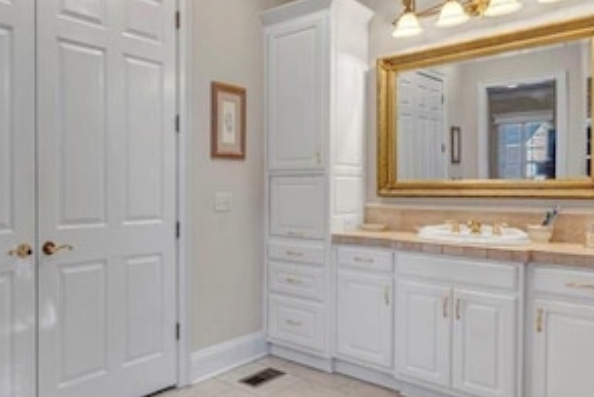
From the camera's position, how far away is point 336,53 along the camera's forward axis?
324cm

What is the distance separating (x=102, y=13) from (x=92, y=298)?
1446 millimetres

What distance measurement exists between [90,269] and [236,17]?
190cm

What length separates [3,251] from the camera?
187 centimetres

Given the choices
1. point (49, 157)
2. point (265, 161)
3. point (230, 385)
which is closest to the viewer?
point (49, 157)

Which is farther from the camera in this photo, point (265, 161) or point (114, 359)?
point (265, 161)

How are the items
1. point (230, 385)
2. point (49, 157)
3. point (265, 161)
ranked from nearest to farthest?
point (49, 157) < point (230, 385) < point (265, 161)

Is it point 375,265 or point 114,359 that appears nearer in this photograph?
point 114,359

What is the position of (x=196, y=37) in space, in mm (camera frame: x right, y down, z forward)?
(-631, -968, 2874)

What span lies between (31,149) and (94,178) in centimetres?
37

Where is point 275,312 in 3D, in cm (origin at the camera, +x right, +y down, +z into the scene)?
(-20, 78, 343)

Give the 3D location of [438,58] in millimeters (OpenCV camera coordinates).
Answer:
(799, -877, 3391)

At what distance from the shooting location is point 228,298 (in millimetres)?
3166

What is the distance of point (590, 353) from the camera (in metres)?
2.61

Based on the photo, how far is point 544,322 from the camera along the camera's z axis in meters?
2.70

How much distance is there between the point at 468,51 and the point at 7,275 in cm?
291

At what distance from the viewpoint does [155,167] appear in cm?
261

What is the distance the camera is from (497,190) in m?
3.26

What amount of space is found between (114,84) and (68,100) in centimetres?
30

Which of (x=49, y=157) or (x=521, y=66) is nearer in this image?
(x=49, y=157)

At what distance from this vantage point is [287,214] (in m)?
3.38

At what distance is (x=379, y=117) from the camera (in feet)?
11.8

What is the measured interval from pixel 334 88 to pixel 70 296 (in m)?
2.04
